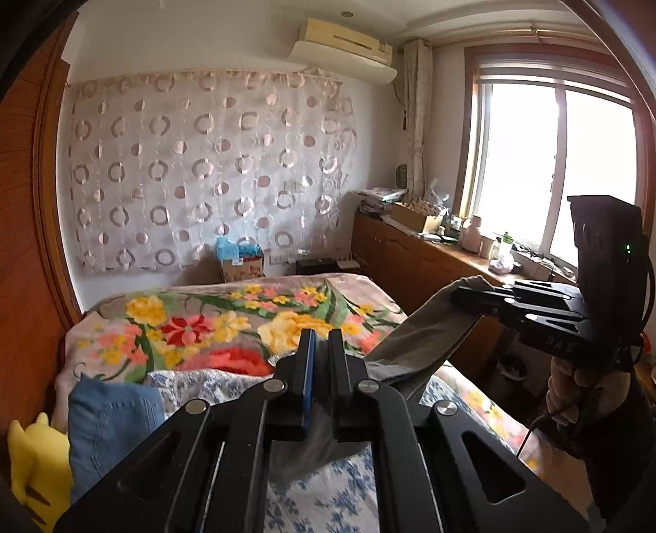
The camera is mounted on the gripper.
- How do the cluttered low cabinet at column 414, row 253 and the point at column 195, row 456 compare, which is closer to the camera?
= point at column 195, row 456
- What's the camera depth reading for the blue-and-white quilt at column 328, row 491? (Unit: feet)
= 0.8
- From this vantage point, how far off is the floral blanket at column 229, row 320? (Unit: feet)
= 3.1
